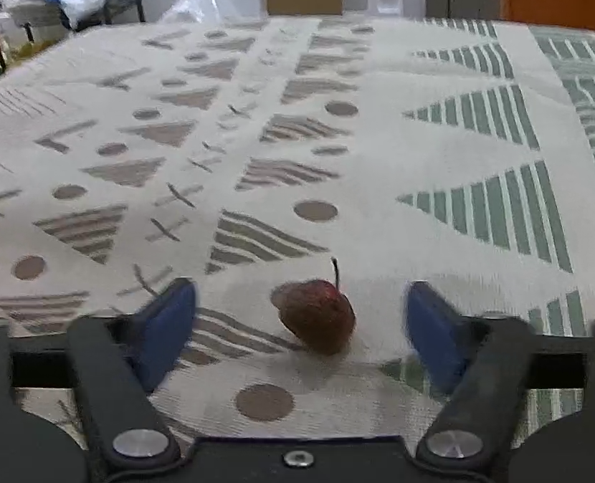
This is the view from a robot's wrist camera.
### Estimate depth: the spot at column 247, row 64. I need it in millimeters.
371

### How far does the camera sit from the spot at column 508, row 208? I need it in millimeters.
223

### Is it the spot at column 7, row 173 or the dark stemmed fruit at column 317, row 314 that's farther from the camera?
spot at column 7, row 173

### need distance the spot at column 360, row 365 to the dark stemmed fruit at column 317, row 314
I need it in millimeters.
23

### How far is the spot at column 227, row 280 from me, looking through this camera? I need it in millimeters.
211

### What's the depth of the spot at column 360, row 365 in this frame? I need it in millimeters.
175

### distance from camera to the spot at column 556, row 253? I need it in millimeters.
200

